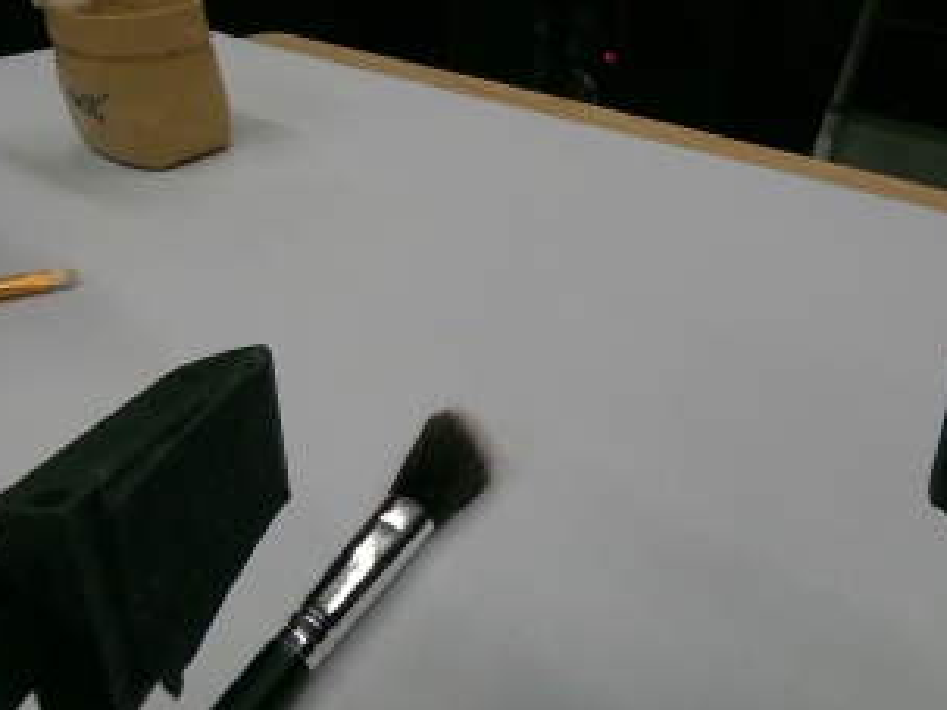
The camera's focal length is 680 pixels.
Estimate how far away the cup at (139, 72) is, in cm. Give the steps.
True size ~ 7.7 cm
Edge pixels: (65, 92), (213, 53)
Apparent size = sqrt((213 - 65)**2 + (92 - 53)**2) = 153 px
Depth = focal length * true size / apparent size = 680 * 7.7 / 153 = 34.2 cm
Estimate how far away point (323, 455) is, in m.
0.205
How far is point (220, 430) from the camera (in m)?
0.074
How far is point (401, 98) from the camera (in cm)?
47.8
